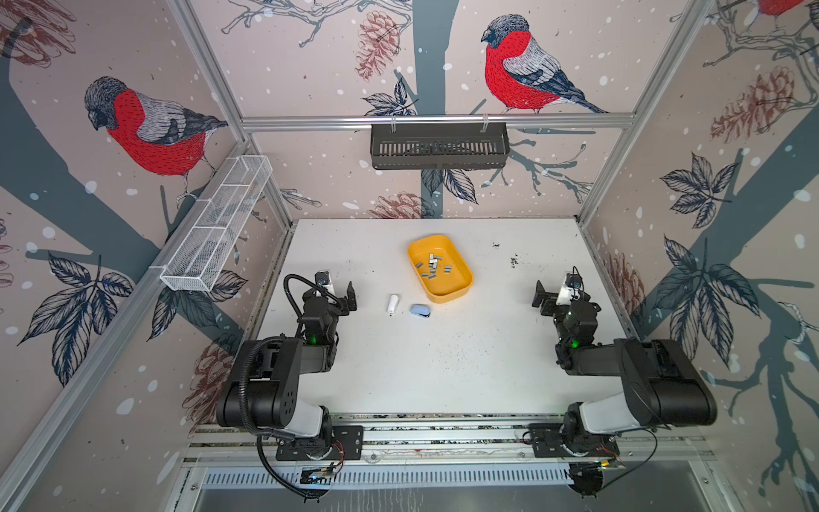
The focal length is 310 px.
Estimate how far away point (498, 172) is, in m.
1.125
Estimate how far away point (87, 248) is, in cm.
53.9
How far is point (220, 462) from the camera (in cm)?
74.0
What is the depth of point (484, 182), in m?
1.160
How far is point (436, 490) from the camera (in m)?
0.695
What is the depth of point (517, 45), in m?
0.819
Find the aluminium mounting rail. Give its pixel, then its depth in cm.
(477, 449), 74.3 cm
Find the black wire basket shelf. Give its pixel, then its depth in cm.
(405, 148), 108.0 cm
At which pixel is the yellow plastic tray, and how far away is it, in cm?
(443, 273), 107.2 cm
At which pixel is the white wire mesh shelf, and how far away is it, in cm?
(197, 261), 71.9 cm
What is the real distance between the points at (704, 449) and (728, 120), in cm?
75.8
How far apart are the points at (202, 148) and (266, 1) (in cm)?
39.6
